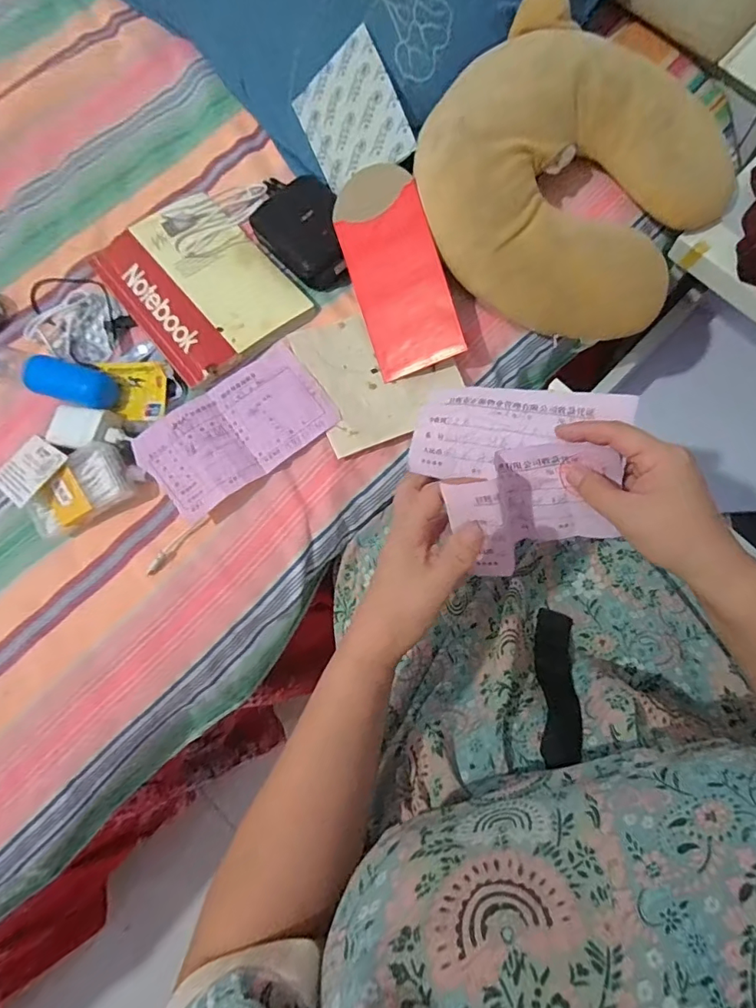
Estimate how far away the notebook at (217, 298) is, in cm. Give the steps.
Opposite edges: (104, 284), (260, 186)
Physical span: about 18.0 cm
Span in the image = sqrt((260 - 104)^2 + (284 - 186)^2) = 184 px
Focal length: about 490 px
Distance from the camera = focal length * physical span / span in the image = 490 * 18.0 / 184 = 47.9 cm
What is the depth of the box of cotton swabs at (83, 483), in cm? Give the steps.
Opposite edges: (31, 514), (127, 461)
Physical span: about 9.5 cm
Span in the image = sqrt((127 - 31)^2 + (514 - 461)^2) = 110 px
Distance from the camera = focal length * physical span / span in the image = 490 * 9.5 / 110 = 42.3 cm
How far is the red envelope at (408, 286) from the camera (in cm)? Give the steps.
Opposite edges: (362, 169), (427, 368)
Physical span: about 19.5 cm
Span in the image = sqrt((427 - 362)^2 + (368 - 169)^2) = 209 px
Distance from the camera = focal length * physical span / span in the image = 490 * 19.5 / 209 = 45.7 cm
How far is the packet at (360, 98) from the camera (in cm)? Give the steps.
Opposite edges: (348, 36), (404, 159)
Physical span: about 12.9 cm
Span in the image = sqrt((404 - 348)^2 + (159 - 36)^2) = 135 px
Distance from the camera = focal length * physical span / span in the image = 490 * 12.9 / 135 = 46.8 cm
